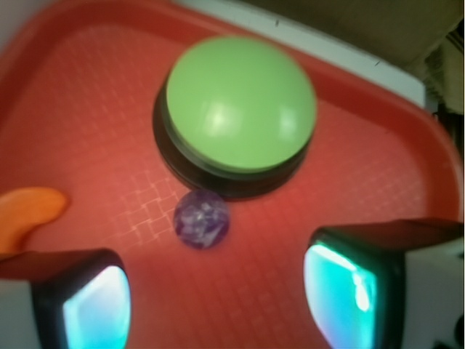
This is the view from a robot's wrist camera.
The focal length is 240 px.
With x increasing rightward in the image, would sorting the list [the orange crescent slice at (28,211), the green-topped button at (240,102)] by descending x leave it unchanged?
No.
If the orange crescent slice at (28,211) is dragged toward the green-topped button at (240,102), which side of the orange crescent slice at (28,211) trails, left or right?
Left.
A scanner reads this picture one horizontal line at a time, beginning with the bottom line. Which of the green-topped button at (240,102) or the orange crescent slice at (28,211) does it reach first?
The orange crescent slice.
